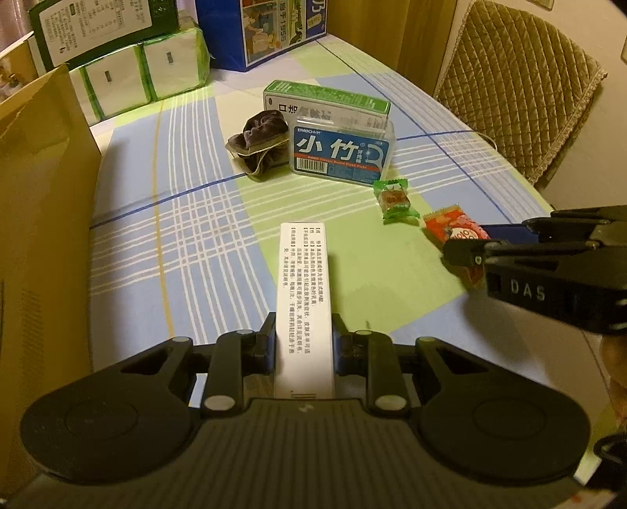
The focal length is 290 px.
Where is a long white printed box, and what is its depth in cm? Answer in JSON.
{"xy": [303, 373], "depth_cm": 11.6}
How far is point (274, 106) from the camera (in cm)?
24.8
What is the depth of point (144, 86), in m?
0.319
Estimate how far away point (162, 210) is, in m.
0.231
